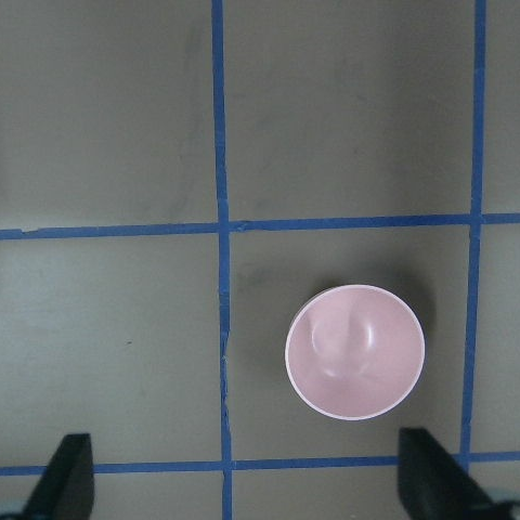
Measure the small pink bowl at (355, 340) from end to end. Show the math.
Actual size ~ 12.2 cm
Endpoints: (285, 352), (424, 352)
Size in the image = 424 - 285 = 139 px
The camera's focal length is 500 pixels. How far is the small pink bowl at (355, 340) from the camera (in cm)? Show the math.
Depth = focal length * actual size / size in the image = 500 * 12.2 / 139 = 43.9 cm
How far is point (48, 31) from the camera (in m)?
0.451
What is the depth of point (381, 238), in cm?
47.6
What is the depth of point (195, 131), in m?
0.462
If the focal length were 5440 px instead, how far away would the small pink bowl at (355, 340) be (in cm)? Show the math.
Depth = focal length * actual size / size in the image = 5440 * 12.2 / 139 = 477.5 cm
